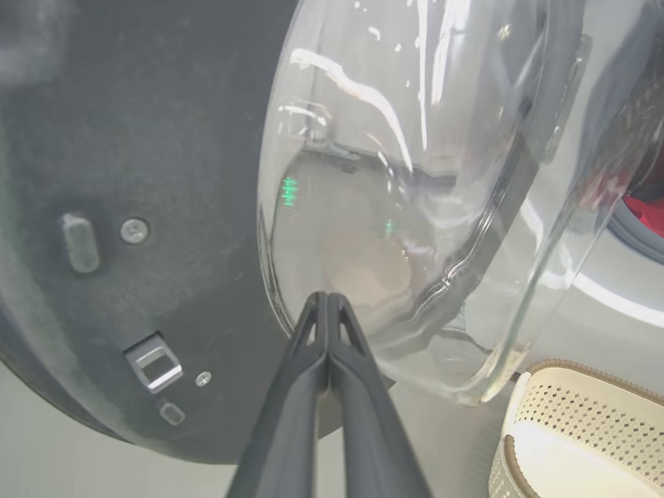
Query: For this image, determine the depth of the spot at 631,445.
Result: 46.4 centimeters
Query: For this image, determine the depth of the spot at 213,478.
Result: 45.2 centimeters
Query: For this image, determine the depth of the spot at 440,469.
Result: 46.2 centimeters
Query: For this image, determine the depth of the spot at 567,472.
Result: 44.9 centimeters
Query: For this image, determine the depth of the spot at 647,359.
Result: 45.7 centimeters
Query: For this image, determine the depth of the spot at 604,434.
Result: 48.0 centimeters
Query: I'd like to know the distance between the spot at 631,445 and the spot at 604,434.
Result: 3.5 centimeters
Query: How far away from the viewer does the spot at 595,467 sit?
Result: 45.3 centimeters
